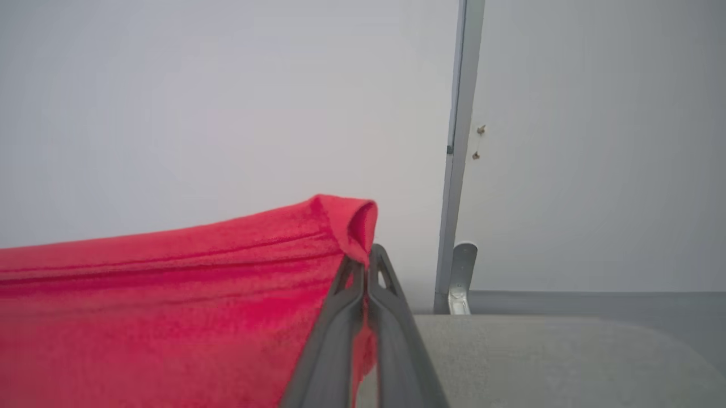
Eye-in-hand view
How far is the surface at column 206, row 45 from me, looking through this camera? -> 33.0 centimeters
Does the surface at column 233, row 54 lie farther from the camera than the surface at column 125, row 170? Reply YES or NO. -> NO
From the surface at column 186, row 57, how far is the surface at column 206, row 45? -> 3.0 centimeters
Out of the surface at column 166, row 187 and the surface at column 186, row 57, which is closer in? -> The surface at column 186, row 57
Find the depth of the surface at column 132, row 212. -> 42.9 centimeters
